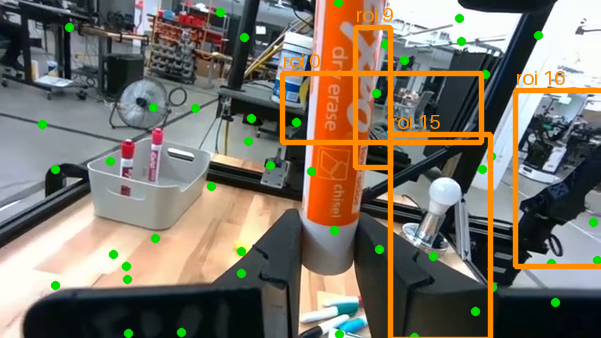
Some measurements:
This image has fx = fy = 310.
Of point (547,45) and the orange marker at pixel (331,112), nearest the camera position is the orange marker at pixel (331,112).
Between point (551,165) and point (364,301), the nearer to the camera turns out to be point (364,301).
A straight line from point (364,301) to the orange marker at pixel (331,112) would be 0.06 meters long.
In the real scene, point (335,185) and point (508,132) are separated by 4.44 meters, point to point.
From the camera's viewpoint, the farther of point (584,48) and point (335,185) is point (584,48).
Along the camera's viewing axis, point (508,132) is 3.72 meters out.
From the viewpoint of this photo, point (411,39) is 4.44 meters away.
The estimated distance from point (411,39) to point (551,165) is 2.74 meters.
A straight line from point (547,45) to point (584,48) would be 1.16 meters long.
